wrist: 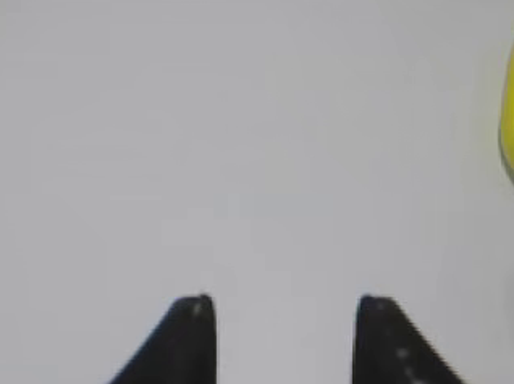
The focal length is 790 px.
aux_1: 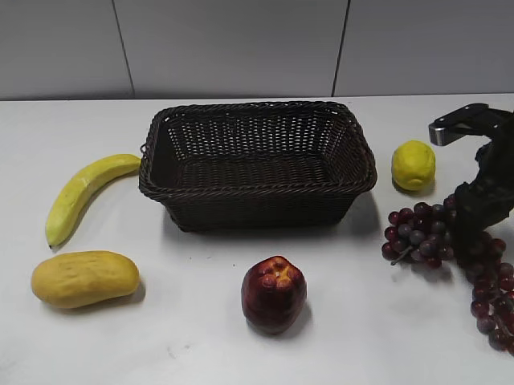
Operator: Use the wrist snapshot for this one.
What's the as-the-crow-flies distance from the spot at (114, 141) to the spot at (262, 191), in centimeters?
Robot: Best guess: 8.7 centimetres.
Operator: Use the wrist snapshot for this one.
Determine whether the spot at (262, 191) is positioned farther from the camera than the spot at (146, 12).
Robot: No
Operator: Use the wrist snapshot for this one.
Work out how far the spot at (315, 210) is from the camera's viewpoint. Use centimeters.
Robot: About 38.6 centimetres.
